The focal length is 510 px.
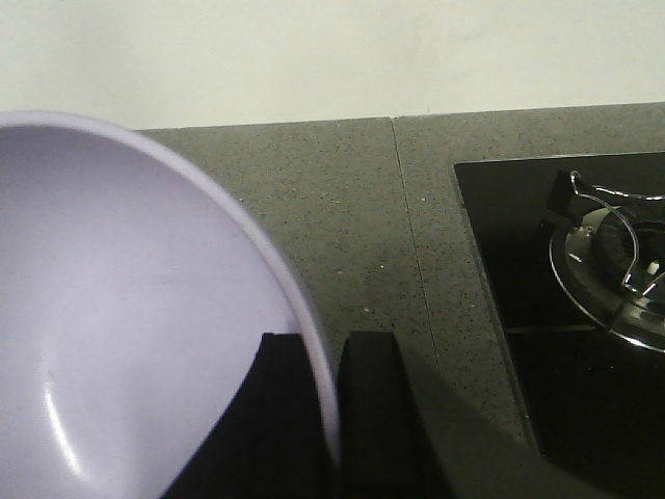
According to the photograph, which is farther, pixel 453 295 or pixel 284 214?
pixel 284 214

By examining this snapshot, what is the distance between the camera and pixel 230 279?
0.481 feet

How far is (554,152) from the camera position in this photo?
0.603m

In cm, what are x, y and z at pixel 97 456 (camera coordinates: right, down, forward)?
(-7.5, 7.0, 16.3)

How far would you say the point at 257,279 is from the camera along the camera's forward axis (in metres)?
0.141

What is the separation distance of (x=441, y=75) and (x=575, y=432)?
42.2 cm

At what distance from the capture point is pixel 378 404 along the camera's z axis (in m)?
0.089

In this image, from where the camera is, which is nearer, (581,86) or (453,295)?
(453,295)

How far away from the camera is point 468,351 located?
429mm

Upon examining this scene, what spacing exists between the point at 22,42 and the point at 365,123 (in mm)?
404

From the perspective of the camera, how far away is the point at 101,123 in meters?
0.114

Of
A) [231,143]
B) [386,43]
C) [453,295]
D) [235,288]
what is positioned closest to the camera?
[235,288]

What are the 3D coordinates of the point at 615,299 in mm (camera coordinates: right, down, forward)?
(234, 56, 435)

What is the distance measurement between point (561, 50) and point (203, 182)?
2.016ft

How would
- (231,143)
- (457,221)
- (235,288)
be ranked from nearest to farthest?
(235,288) < (457,221) < (231,143)

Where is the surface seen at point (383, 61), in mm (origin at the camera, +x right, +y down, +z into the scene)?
(58, -203, 611)

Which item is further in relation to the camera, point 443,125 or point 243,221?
point 443,125

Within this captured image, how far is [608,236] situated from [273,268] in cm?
43.8

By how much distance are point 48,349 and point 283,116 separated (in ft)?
1.738

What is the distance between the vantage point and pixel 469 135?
2.071 feet

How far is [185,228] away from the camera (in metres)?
0.144

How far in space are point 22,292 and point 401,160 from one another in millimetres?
486

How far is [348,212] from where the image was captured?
1.791ft
